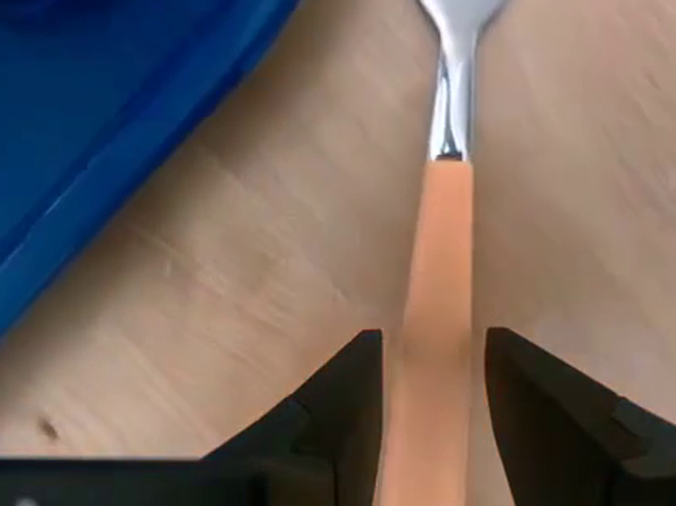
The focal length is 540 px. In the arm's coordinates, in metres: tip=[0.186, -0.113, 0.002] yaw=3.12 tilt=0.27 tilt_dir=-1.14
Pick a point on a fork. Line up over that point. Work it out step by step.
Fork: pixel (439, 289)
Where the gripper would land: (432, 346)
Offset right in the image ≈ 0.002 m
Offset up in the image ≈ 0.011 m
Image right, in the arm's axes = (cos(yaw), sin(yaw)) = (cos(3.12), sin(3.12)) = (-1.000, 0.022)
Image up, in the arm's axes = (-sin(yaw), cos(yaw)) = (-0.022, -1.000)
Move = offset right × image right + offset up × image up = 0.002 × (-1.000, 0.022) + 0.011 × (-0.022, -1.000) = (-0.002, -0.011) m
Goal = tip + move = (0.186, -0.113) + (-0.002, -0.011) = (0.184, -0.124) m
Distance to move = √((-0.002)² + (-0.011)²) = 0.011 m
Lined up already (within 0.02 m)? 0.011 < 0.02, so yes
